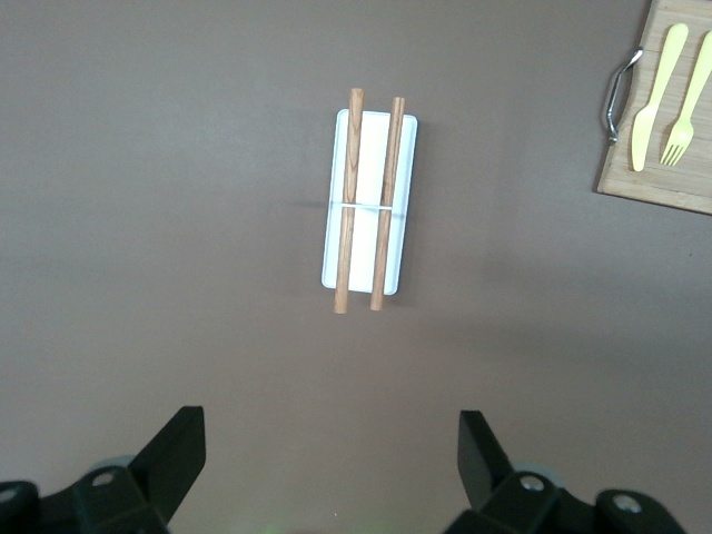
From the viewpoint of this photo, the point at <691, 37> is 52.2 cm away.
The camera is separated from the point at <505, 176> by 57.4 cm.
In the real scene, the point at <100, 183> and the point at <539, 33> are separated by 62.6 cm, point to point.
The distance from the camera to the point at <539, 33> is 54.3 cm.
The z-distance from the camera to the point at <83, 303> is 64.2 cm.
